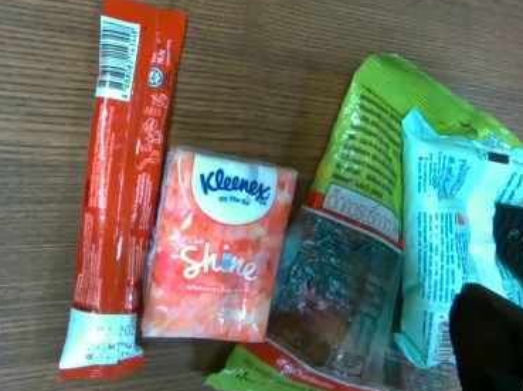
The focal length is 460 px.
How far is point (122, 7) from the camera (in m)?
0.186
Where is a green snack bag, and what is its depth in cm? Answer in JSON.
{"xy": [329, 356], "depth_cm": 20.4}
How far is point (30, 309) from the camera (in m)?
0.184
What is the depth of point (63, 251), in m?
0.187
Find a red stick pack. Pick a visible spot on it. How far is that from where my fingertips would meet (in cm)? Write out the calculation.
Where the fingertips would meet: pixel (220, 309), depth ~ 9.5 cm
Red stick pack: pixel (143, 30), depth ~ 18.8 cm
Ahead = object depth - fingertip depth = 18.8 - 9.5 = 9.3 cm
Right of the fingertips ~ -3.2 cm
Down from the fingertips ~ -8.1 cm
Straight-line distance = sqrt(ahead**2 + right**2 + down**2) = sqrt(9.3**2 + (-3.2)**2 + (-8.1)**2) = 12.7 cm
